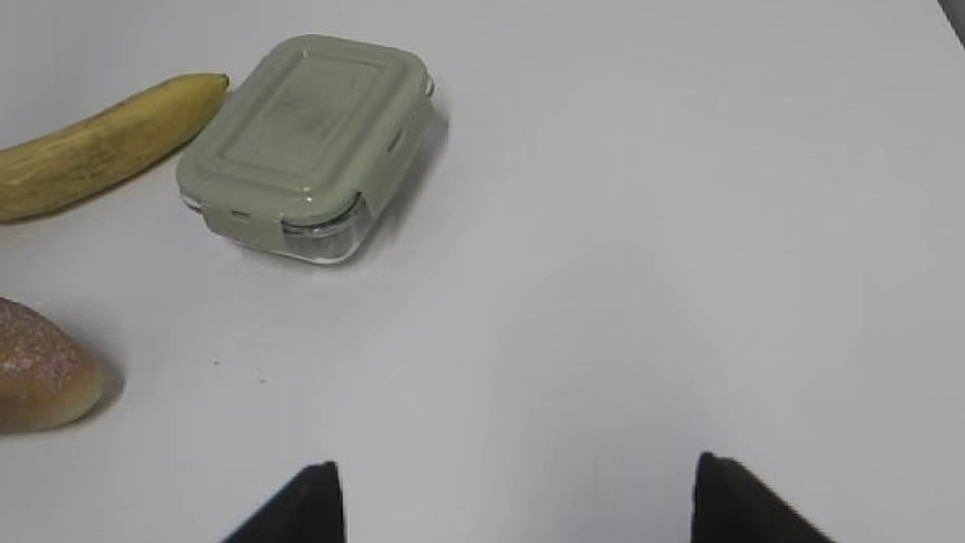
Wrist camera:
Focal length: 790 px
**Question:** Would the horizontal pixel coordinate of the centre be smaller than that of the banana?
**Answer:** no

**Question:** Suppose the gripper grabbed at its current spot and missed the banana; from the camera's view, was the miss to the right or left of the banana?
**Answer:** right

